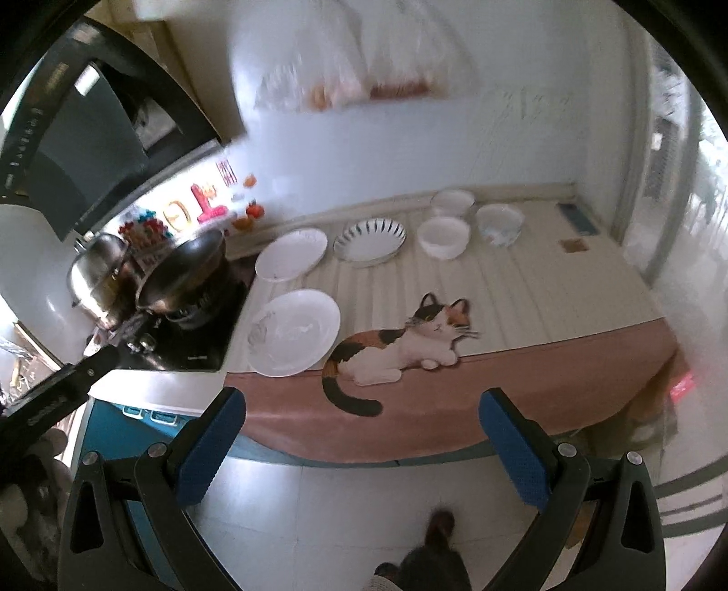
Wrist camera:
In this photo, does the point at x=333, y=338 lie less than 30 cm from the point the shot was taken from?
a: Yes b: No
b: No
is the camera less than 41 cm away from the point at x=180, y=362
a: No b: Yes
a: No
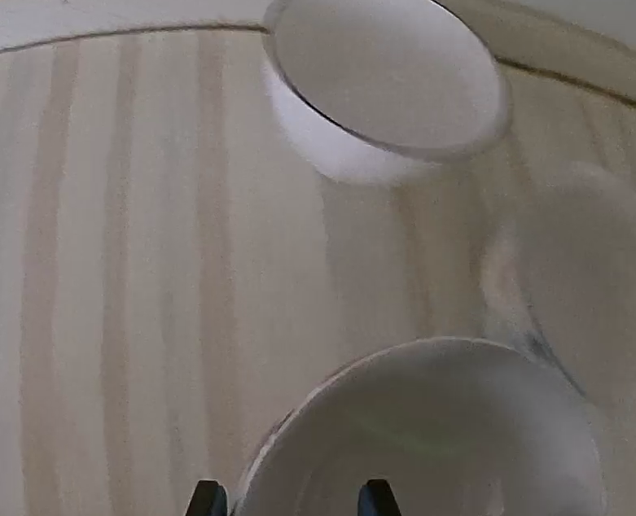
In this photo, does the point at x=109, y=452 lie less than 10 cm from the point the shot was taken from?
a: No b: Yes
a: No
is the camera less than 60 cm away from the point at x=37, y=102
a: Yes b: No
a: Yes
